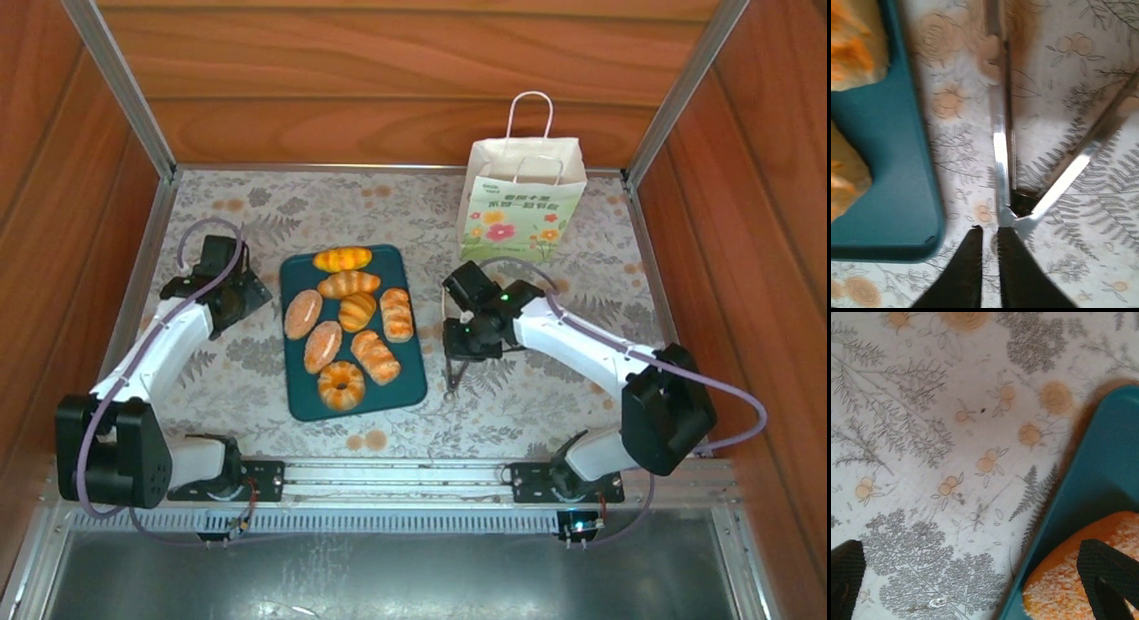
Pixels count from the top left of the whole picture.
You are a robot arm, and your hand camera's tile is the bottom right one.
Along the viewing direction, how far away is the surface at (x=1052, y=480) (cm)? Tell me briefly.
The surface at (x=1052, y=480) is at a depth of 21.4 cm.

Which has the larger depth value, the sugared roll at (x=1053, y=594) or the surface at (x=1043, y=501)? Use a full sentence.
In terms of distance to the camera, between the sugared roll at (x=1053, y=594) and the surface at (x=1043, y=501) the larger belongs to the surface at (x=1043, y=501).

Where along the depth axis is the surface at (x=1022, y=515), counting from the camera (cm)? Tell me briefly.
The depth of the surface at (x=1022, y=515) is 20.7 cm.

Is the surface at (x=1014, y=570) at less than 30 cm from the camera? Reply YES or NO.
YES

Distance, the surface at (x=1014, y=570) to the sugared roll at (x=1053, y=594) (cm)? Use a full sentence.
Taking depth into account, the surface at (x=1014, y=570) and the sugared roll at (x=1053, y=594) are 4.1 cm apart.

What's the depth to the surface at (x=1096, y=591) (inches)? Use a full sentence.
The surface at (x=1096, y=591) has a depth from the camera of 3.4 in.

